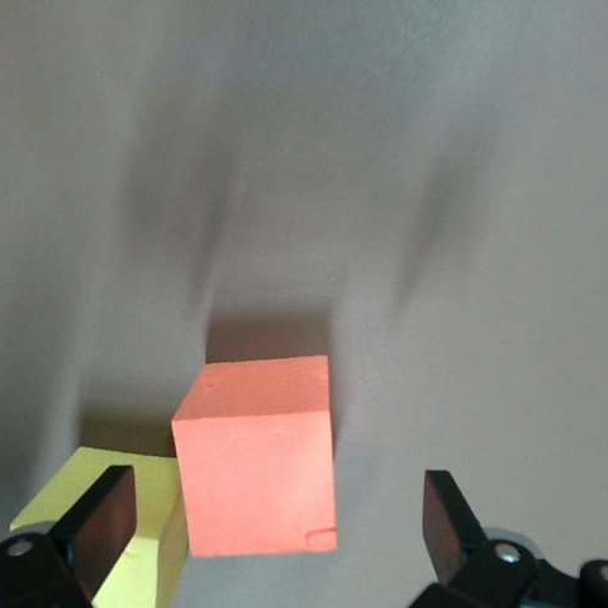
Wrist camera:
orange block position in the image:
(x=256, y=471)
